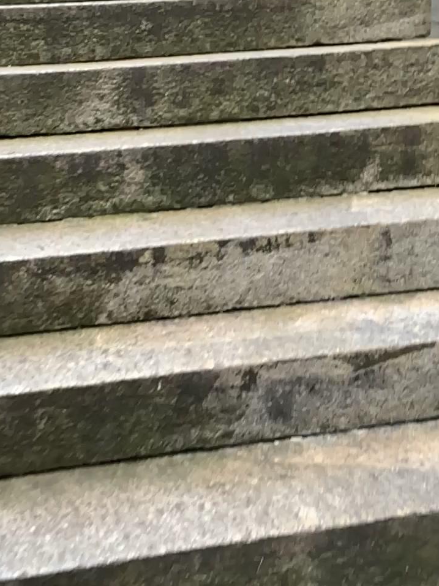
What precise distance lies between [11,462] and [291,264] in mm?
755

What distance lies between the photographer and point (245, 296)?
2.10m

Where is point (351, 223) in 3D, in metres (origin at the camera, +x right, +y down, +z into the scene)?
(0.28, -0.15, 2.15)

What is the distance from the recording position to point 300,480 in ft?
5.66

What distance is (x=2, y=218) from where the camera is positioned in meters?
2.22

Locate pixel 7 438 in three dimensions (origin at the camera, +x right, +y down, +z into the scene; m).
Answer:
(-0.38, 0.26, 1.72)

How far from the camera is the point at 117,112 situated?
2.54 m

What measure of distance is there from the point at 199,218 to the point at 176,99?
0.61 meters

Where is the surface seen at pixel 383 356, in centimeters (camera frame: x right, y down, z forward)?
(31, 12, 190)

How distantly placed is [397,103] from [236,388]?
1340 mm

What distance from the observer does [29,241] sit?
2.06m

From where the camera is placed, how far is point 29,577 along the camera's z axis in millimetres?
1452

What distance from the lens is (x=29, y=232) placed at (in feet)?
6.95

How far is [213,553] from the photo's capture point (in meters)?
1.53

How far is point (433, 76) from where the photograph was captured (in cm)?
287
